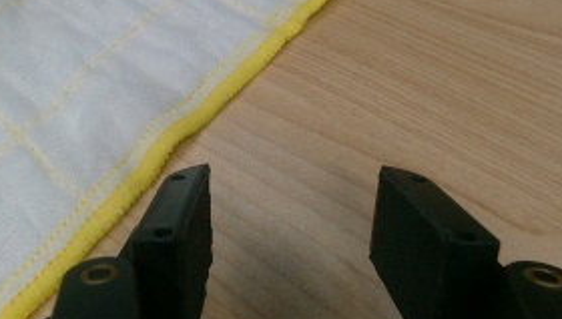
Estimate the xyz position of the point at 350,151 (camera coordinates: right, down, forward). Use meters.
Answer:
(0.022, -0.002, 0.142)

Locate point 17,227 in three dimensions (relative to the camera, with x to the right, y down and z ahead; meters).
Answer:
(-0.077, 0.020, 0.121)

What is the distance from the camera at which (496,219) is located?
133 millimetres

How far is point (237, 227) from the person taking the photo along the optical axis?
0.127 metres

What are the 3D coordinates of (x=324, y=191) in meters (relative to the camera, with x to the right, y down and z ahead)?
(0.013, 0.010, 0.134)

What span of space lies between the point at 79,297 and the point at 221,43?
11.8cm

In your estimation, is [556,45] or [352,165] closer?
[352,165]

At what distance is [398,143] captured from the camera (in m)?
0.145

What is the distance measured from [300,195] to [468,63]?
0.274ft

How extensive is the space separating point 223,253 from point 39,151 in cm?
6.8

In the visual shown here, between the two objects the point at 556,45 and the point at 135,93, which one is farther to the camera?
the point at 556,45

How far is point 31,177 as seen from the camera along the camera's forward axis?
129 mm

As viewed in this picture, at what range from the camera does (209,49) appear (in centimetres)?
15.9

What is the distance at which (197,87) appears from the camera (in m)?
0.150

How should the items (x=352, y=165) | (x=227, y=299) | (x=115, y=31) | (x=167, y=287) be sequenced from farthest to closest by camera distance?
(x=115, y=31)
(x=352, y=165)
(x=227, y=299)
(x=167, y=287)

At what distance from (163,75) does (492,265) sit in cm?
11.9

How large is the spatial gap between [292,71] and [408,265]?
94mm

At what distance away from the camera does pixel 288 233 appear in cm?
12.7

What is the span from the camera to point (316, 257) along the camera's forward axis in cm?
12.3

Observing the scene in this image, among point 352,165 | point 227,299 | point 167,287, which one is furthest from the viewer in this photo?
point 352,165

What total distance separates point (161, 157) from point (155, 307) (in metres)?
0.069

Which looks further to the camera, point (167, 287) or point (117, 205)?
point (117, 205)

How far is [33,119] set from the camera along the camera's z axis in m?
0.139
